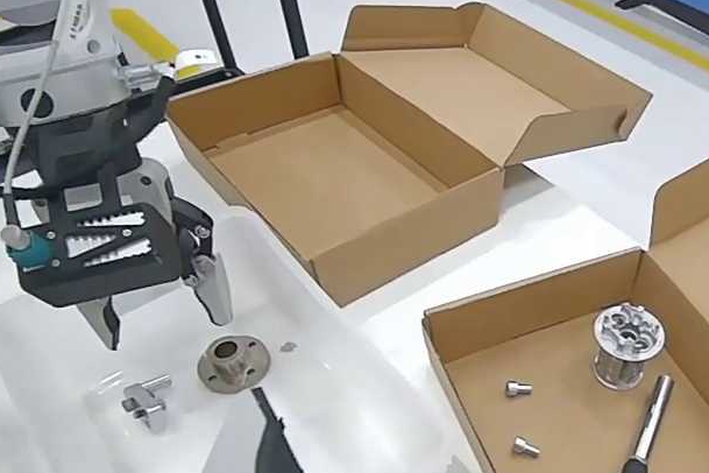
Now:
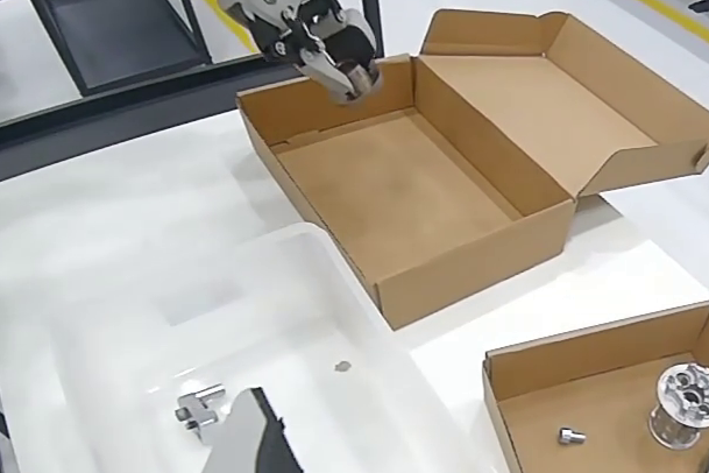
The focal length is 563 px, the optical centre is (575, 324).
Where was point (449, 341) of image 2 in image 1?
[393, 313]
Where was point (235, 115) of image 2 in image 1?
[164, 127]
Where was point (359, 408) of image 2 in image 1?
[307, 383]
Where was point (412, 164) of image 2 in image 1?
[344, 157]
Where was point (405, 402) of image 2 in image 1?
[352, 372]
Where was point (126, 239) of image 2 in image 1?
hidden
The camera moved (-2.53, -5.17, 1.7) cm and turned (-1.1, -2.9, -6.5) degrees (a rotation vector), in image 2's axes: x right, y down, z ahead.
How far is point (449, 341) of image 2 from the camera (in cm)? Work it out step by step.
Same point in image 1: (393, 313)
Lens distortion: small
With the camera's turn undone = (393, 313) rotated by (1.1, 2.9, 6.5) degrees = (427, 284)
Parallax in y = 284 − 341 = -57 px
Pixels from centre = 284 − 324 = -40 px
Depth = (focal length × move down − pixels from centre × move ahead) ÷ parallax = (563 × (-5.17) − (-40) × 1.7) ÷ (-57) = (-2910.71 − (-68)) ÷ (-57) = -2842.71 ÷ (-57) = 49.9 cm
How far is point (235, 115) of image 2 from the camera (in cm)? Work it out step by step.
Same point in image 1: (164, 127)
Lens distortion: too large to triangulate
Depth ≈ 64.3 cm
